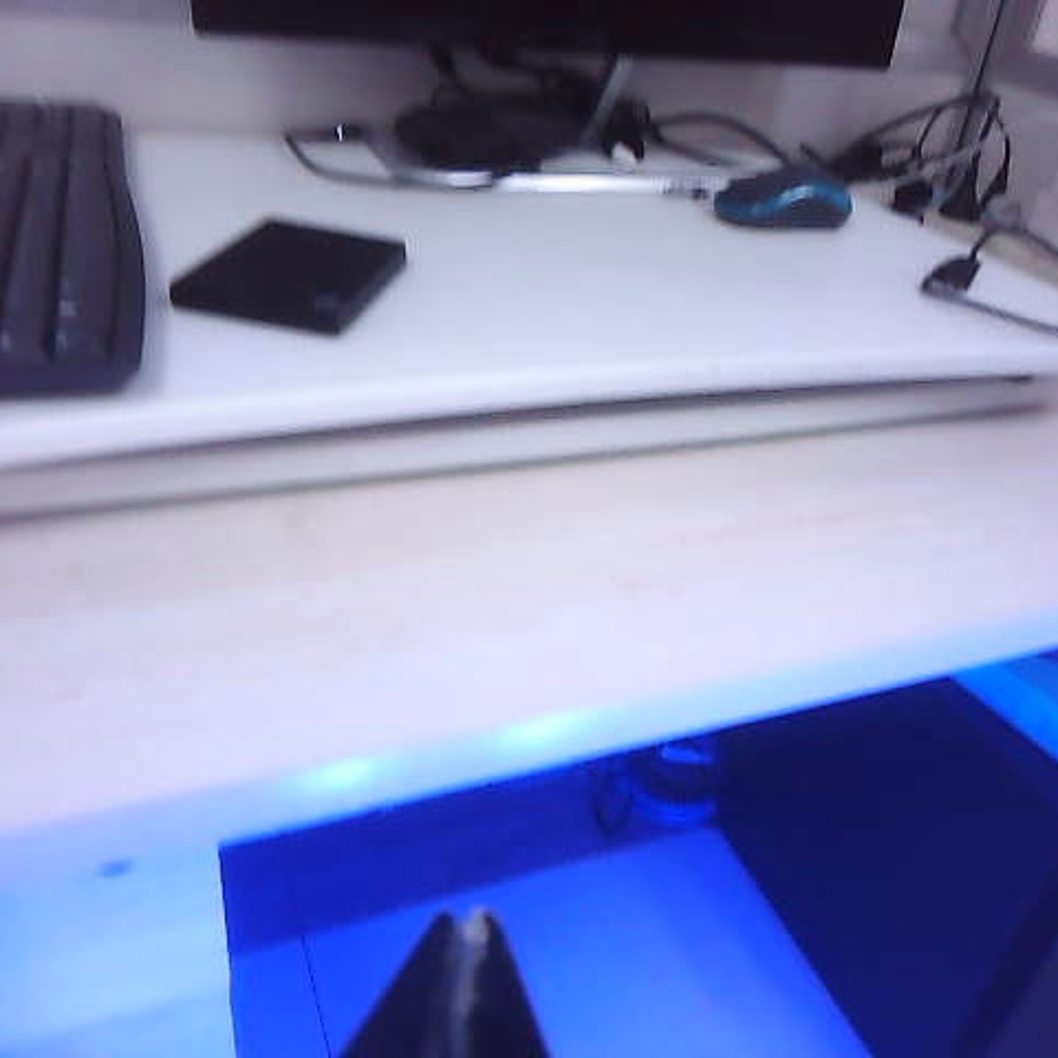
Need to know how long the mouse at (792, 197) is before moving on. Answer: 9.2cm.
